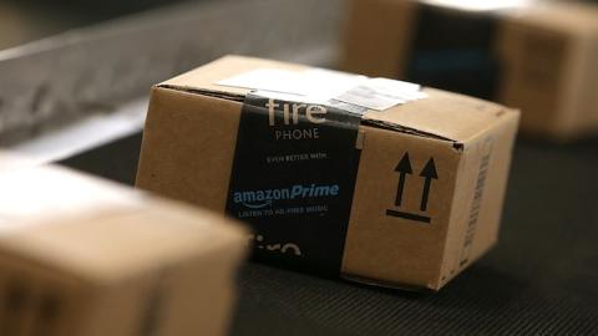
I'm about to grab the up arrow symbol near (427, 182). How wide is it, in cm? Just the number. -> 1.1
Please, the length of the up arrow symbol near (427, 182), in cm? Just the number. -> 3.2
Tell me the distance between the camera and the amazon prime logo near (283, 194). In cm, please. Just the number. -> 106.7
